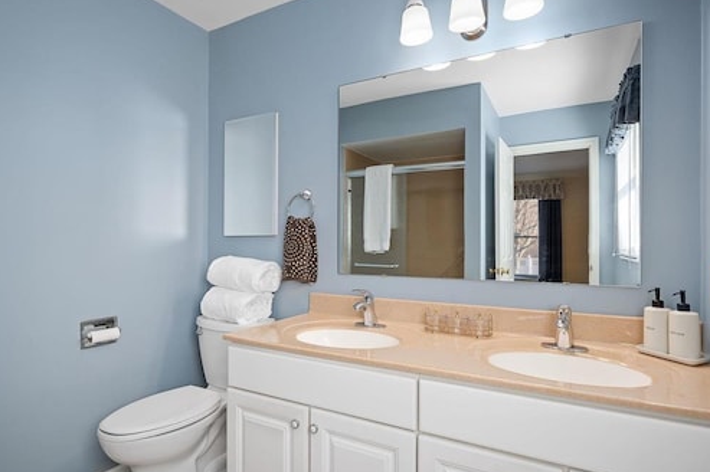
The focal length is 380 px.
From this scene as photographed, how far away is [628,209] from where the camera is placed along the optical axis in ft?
4.16

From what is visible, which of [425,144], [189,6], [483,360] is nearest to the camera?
[483,360]

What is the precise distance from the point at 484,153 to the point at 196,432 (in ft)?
5.32

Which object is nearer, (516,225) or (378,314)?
(516,225)

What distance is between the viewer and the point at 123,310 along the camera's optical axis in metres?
1.90

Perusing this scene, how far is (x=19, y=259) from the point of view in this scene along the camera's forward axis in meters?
1.57

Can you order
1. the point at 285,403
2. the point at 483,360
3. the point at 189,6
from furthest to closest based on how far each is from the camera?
the point at 189,6
the point at 285,403
the point at 483,360

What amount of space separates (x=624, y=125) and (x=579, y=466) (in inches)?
43.4

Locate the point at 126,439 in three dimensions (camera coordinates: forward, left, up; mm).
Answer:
(1409, 837, -753)

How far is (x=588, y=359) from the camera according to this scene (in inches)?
44.5

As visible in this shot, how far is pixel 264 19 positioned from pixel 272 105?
485 millimetres

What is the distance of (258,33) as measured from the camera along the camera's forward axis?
7.15 feet

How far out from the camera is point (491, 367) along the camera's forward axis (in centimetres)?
101

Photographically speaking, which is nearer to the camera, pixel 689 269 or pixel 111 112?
pixel 689 269

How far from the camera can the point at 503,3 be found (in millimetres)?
1497

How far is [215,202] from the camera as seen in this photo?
231 centimetres

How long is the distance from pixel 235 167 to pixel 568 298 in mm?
1823

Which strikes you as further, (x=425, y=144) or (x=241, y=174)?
(x=241, y=174)

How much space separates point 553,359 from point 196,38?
247cm

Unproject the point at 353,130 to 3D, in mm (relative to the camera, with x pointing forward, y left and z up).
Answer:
(1852, 0, 505)

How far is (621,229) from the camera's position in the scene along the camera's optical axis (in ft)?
4.18

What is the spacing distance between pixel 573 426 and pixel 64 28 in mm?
2367

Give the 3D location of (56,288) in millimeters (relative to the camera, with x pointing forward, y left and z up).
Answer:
(1667, 1253, -227)
